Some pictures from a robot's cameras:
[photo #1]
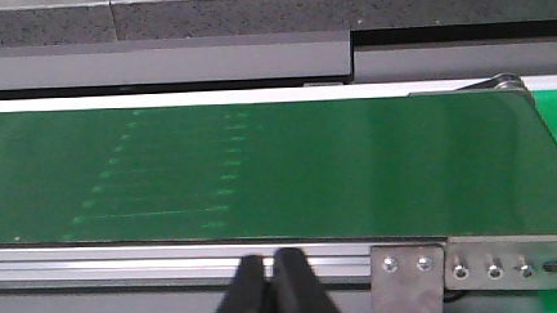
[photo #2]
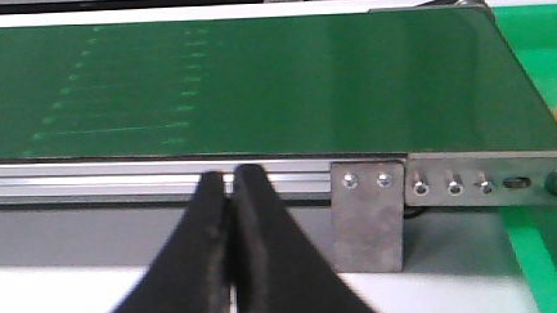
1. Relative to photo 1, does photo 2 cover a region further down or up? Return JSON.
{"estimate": "down"}
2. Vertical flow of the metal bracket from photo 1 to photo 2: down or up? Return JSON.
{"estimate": "up"}
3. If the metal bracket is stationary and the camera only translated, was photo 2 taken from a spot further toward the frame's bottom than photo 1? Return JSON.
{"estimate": "yes"}
